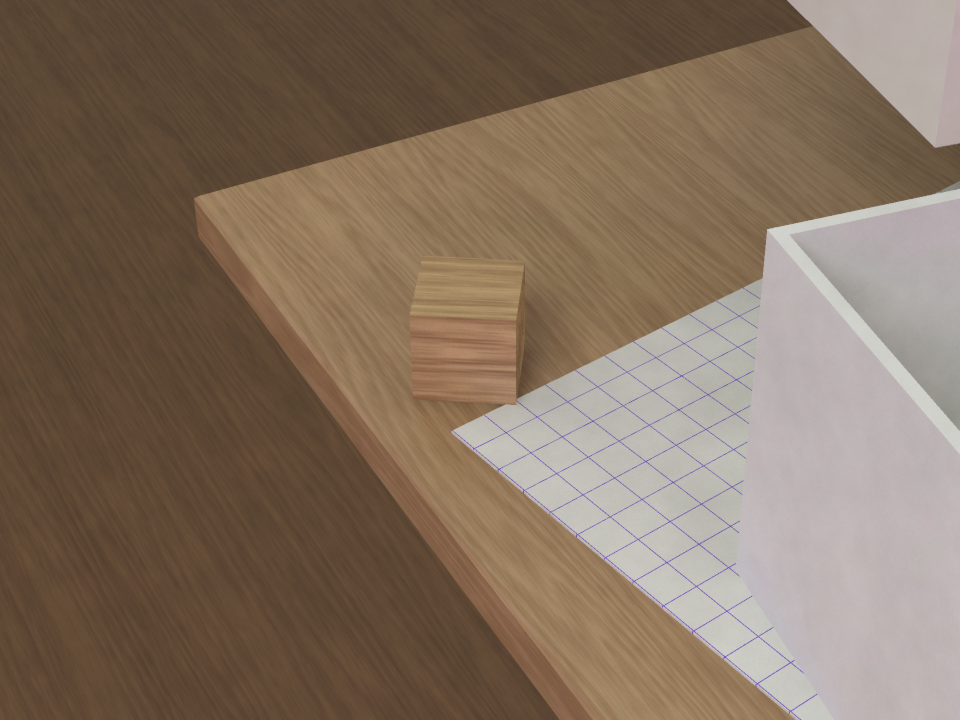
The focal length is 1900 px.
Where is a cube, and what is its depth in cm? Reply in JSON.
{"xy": [468, 330], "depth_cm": 86.3}
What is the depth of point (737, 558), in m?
0.791
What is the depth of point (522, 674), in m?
1.659
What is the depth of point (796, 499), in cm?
72.0
